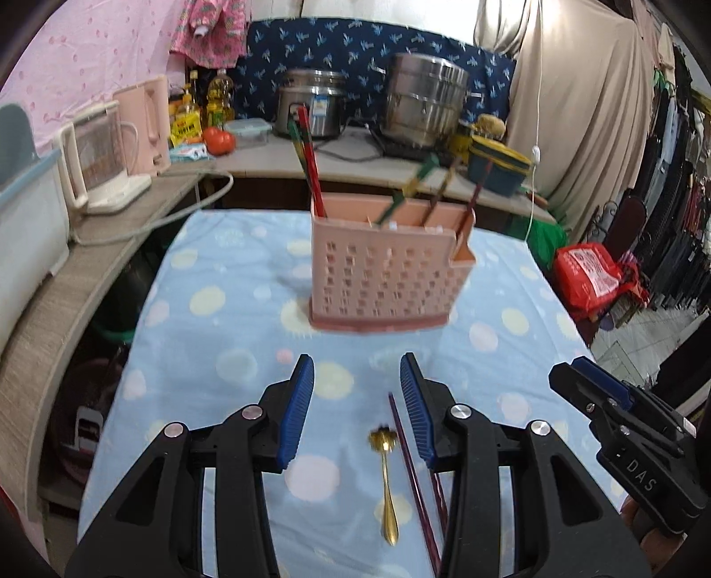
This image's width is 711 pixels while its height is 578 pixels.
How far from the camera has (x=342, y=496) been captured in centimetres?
19.1

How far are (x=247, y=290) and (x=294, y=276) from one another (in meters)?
0.072

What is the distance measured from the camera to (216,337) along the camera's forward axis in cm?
29.4

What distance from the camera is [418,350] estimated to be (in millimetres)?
320

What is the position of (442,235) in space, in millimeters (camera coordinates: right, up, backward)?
(82, 50, -246)

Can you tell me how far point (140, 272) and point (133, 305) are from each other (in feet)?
0.245

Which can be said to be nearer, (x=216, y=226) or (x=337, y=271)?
(x=337, y=271)

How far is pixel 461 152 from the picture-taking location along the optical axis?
89.8 centimetres

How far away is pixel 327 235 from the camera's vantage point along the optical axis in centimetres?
24.1

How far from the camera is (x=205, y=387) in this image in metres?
0.246

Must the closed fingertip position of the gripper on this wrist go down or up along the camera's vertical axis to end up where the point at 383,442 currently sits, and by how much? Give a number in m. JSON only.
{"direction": "down", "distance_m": 0.110}

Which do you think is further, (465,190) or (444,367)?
(465,190)

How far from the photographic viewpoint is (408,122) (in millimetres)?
736

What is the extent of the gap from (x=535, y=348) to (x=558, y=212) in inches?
47.84

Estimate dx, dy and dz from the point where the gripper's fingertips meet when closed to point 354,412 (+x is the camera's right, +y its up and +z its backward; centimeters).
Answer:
(-0.1, -9.0, -12.4)

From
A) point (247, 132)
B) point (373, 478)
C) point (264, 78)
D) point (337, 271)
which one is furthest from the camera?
point (264, 78)

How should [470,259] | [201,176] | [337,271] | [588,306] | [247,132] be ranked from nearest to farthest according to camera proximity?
[337,271] < [470,259] < [201,176] < [247,132] < [588,306]

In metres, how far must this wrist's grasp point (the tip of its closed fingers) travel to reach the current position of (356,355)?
0.181

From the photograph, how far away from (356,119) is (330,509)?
1301 mm

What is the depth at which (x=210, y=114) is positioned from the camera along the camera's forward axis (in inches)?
28.72

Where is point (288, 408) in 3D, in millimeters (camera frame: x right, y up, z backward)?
(-22, -39, -82)

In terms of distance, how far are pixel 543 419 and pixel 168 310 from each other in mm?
512

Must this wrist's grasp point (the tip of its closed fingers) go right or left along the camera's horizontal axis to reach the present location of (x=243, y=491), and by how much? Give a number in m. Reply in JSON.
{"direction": "left", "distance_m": 0.026}

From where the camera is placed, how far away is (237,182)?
0.719 metres

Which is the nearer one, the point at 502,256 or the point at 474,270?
the point at 474,270

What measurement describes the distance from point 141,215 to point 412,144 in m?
0.785

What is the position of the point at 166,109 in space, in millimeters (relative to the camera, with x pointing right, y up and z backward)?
(-402, 380, -379)
